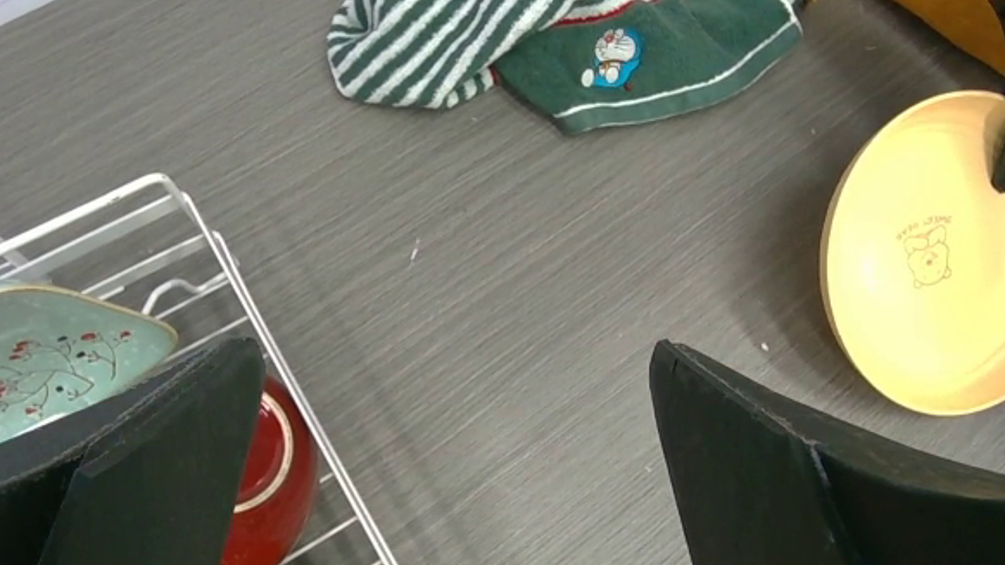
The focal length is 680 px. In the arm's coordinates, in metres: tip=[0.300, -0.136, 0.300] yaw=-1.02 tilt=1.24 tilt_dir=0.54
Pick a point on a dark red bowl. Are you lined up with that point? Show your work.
Dark red bowl: at (278, 489)
Going straight down, the gripper lands at: (452, 466)
Error right in the picture ≈ -0.074 m
Error up in the picture ≈ -0.020 m
Picture right, in the arm's axes = (cos(yaw), sin(yaw)) = (cos(-1.02), sin(-1.02)) = (0.523, -0.852)
Picture up, in the arm's axes = (-sin(yaw), cos(yaw)) = (0.852, 0.523)
Move = error right × picture right + error up × picture up = -0.074 × (0.523, -0.852) + (-0.020) × (0.852, 0.523) = (-0.056, 0.053) m
Goal = tip + move = (0.300, -0.136) + (-0.056, 0.053) = (0.244, -0.083) m
Length of the move = √((-0.056)² + 0.053²) = 0.077 m
Lined up (within 0.02 m)? 0.077 ≥ 0.02, so no
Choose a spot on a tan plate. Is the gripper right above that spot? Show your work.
Tan plate: at (922, 239)
Going straight down, the gripper lands at: (452, 466)
Error right in the picture ≈ 0.303 m
Error up in the picture ≈ 0.134 m
Picture right, in the arm's axes = (cos(yaw), sin(yaw)) = (cos(-1.02), sin(-1.02)) = (0.523, -0.852)
Picture up, in the arm's axes = (-sin(yaw), cos(yaw)) = (0.852, 0.523)
Move = error right × picture right + error up × picture up = 0.303 × (0.523, -0.852) + 0.134 × (0.852, 0.523) = (0.273, -0.188) m
Goal = tip + move = (0.300, -0.136) + (0.273, -0.188) = (0.573, -0.324) m
Length of the move = √(0.273² + (-0.188)²) = 0.331 m
Lined up (within 0.02 m)? 0.331 ≥ 0.02, so no
